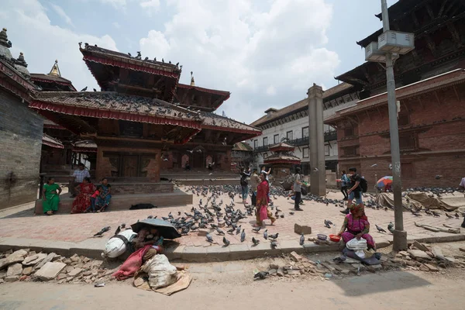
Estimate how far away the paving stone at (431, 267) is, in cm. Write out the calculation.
Endpoints: (423, 264), (438, 269)
Real size ≈ 30.2 cm
Apparent size = √((438 − 423)² + (269 − 264)²) = 16 px
Focal length ≈ 190 px
Distance = focal length × real size / apparent size = 190 × 30.2 / 16 = 358.6 cm
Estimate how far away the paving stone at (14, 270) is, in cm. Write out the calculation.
Endpoints: (7, 269), (22, 269)
Real size ≈ 28.5 cm
Apparent size = 22 − 7 = 15 px
Distance = focal length × real size / apparent size = 190 × 28.5 / 15 = 361.0 cm
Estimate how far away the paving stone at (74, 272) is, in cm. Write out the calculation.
Endpoints: (68, 276), (80, 268)
Real size ≈ 26.4 cm
Apparent size = √((80 − 68)² + (276 − 268)²) = 14 px
Distance = focal length × real size / apparent size = 190 × 26.4 / 14 = 358.3 cm
